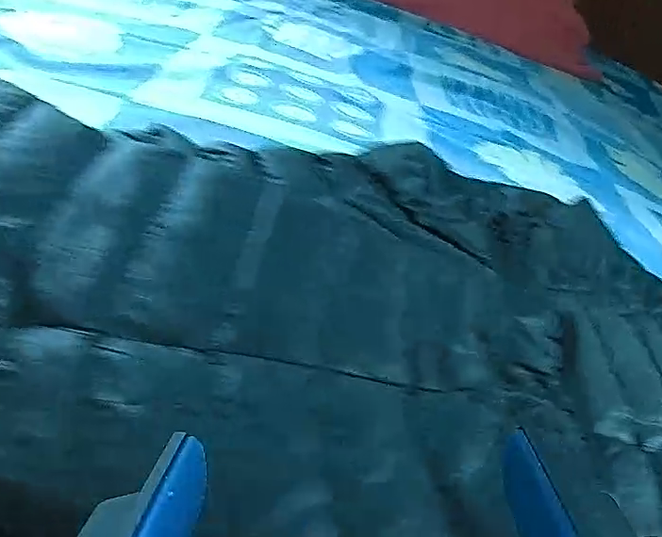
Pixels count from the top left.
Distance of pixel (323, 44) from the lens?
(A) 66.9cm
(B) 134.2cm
A

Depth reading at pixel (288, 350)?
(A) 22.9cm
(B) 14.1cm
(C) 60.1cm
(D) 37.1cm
A

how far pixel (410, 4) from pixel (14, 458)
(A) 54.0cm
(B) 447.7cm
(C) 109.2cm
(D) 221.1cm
C

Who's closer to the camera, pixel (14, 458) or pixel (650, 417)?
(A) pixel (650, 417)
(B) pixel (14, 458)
B

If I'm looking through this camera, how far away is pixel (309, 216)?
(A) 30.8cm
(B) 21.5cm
A

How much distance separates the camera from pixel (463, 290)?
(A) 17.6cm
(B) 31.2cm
B

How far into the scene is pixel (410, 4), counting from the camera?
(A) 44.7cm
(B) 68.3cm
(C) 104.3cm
C

